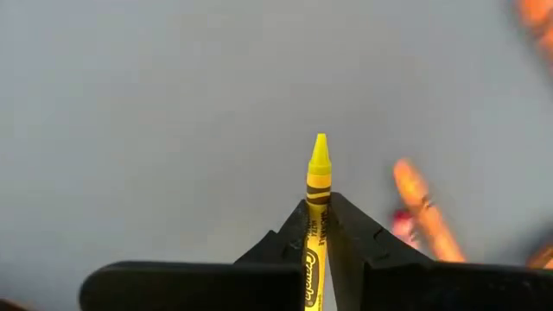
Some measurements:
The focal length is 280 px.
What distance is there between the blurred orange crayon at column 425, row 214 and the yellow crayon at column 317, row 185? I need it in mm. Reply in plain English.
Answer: A string stretched from the blurred orange crayon at column 425, row 214 to the yellow crayon at column 317, row 185 would measure 86 mm.
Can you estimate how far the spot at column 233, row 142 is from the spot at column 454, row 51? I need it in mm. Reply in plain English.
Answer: The distance separating the spot at column 454, row 51 and the spot at column 233, row 142 is roughly 116 mm.
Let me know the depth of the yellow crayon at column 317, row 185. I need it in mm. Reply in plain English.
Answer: From the viewpoint of this photo, the yellow crayon at column 317, row 185 is 96 mm away.
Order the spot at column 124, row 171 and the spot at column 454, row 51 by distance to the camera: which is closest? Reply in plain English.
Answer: Of the spot at column 124, row 171 and the spot at column 454, row 51, the lower depth value goes to the spot at column 454, row 51.
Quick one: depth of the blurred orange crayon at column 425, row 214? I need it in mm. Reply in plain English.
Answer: As far as I can tell, the blurred orange crayon at column 425, row 214 is 148 mm from the camera.
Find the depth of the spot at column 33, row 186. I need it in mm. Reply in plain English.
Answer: The spot at column 33, row 186 lies at roughly 158 mm from the camera.
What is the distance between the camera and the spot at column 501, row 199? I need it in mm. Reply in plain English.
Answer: The distance from the camera to the spot at column 501, row 199 is 147 mm.
